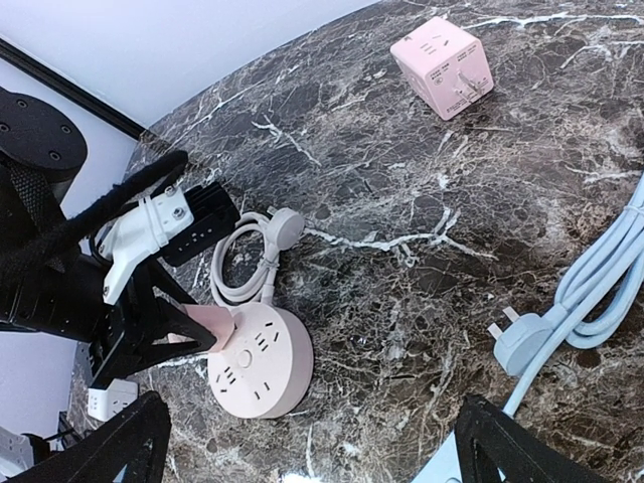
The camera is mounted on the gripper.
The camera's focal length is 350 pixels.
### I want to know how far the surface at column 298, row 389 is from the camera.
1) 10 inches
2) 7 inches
1)

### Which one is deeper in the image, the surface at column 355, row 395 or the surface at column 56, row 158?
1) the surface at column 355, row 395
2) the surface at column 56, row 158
1)

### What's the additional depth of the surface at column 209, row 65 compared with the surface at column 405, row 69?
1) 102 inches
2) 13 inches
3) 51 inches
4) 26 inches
2)

